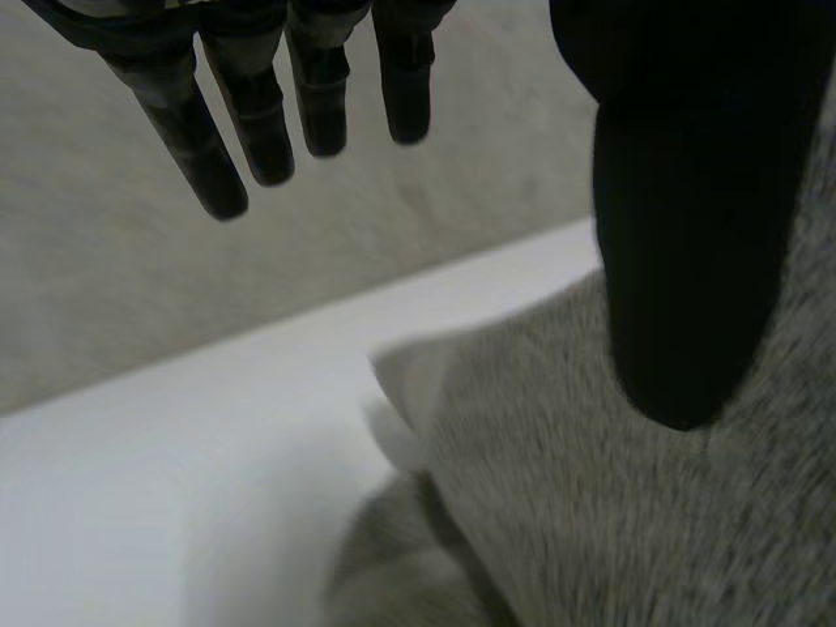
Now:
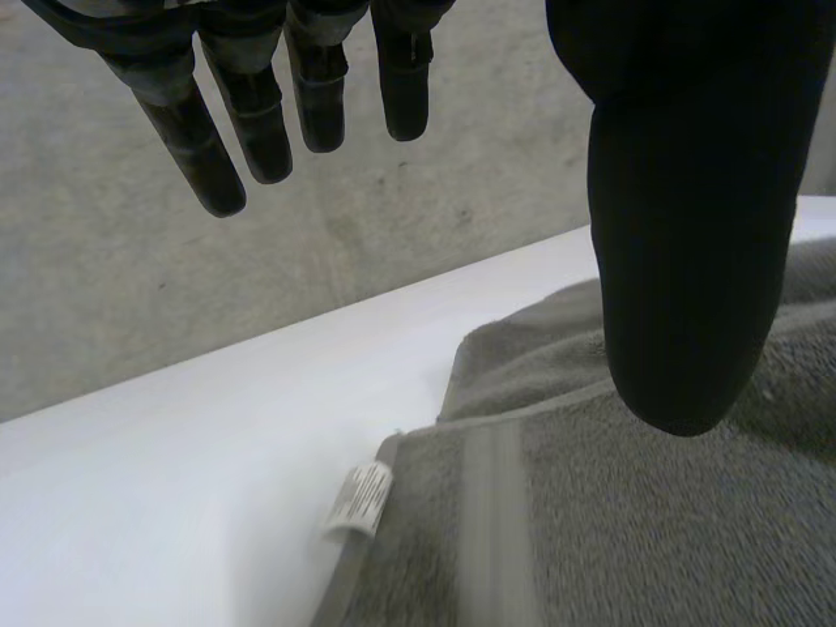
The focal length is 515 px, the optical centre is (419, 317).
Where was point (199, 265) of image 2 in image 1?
[271, 231]
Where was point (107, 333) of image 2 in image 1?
[177, 301]
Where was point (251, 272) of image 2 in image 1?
[322, 239]
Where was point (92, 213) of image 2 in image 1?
[165, 173]
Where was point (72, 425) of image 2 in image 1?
[153, 394]
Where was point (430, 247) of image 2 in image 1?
[497, 217]
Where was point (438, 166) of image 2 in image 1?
[508, 133]
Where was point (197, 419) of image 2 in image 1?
[294, 387]
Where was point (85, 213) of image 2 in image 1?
[159, 173]
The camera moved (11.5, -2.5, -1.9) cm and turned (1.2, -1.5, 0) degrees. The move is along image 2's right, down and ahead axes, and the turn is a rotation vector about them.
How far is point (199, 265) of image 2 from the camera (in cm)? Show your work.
Match in image 1: (271, 231)
Lens distortion: small
Corrected for the turn = (271, 231) rotated by (-1.2, 1.5, 0) degrees = (286, 243)
Shift in x = 286 - 199 = 87 px
Pixels from centre = 286 - 419 = -133 px
Depth = (focal length * move right - pixels from centre * move ahead) / shift = (515 * 11.5 - (-133) * (-1.9)) / 87 = (5922.5 - 252.7) / 87 = 5669.8 / 87 = 65.2 cm
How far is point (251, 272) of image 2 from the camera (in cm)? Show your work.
Match in image 1: (322, 239)
Lens distortion: small
Corrected for the turn = (322, 239) rotated by (-1.2, 1.5, 0) degrees = (336, 250)
Shift in x = 336 - 251 = 85 px
Pixels from centre = 336 - 419 = -83 px
Depth = (focal length * move right - pixels from centre * move ahead) / shift = (515 * 11.5 - (-83) * (-1.9)) / 85 = (5922.5 - 157.7) / 85 = 5764.8 / 85 = 67.8 cm
